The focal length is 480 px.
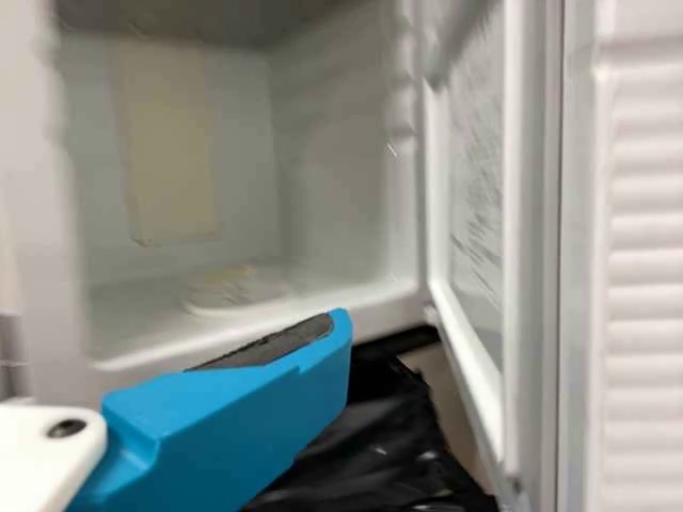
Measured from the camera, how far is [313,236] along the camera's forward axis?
22.24 inches

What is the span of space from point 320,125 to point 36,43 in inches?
12.08

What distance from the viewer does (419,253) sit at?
41.0 centimetres

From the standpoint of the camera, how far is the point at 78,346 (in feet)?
0.894

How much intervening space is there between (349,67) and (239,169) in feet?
0.689

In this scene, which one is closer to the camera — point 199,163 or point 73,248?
point 73,248

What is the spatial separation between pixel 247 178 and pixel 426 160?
0.299 metres

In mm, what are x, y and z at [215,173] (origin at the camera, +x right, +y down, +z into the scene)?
(-155, -102, 592)

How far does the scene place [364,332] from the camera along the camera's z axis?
385 millimetres

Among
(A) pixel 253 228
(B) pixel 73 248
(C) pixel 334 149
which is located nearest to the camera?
(B) pixel 73 248

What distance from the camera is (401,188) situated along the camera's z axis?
41.7cm

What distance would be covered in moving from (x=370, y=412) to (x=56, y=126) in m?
0.281

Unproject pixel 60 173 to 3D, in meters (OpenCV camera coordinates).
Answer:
(-0.151, -0.044, 0.260)

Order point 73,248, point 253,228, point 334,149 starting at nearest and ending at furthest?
point 73,248 → point 334,149 → point 253,228

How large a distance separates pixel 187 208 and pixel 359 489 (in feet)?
1.314

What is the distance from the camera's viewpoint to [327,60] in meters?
0.496

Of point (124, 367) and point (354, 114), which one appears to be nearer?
point (124, 367)

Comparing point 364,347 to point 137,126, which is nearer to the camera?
point 364,347

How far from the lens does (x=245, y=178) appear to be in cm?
61.3

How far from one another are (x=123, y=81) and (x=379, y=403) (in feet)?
1.408

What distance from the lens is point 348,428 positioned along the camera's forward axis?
35.7cm

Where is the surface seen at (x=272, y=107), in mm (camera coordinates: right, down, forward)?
(-87, -189, 612)

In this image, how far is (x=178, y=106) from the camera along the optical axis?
557mm
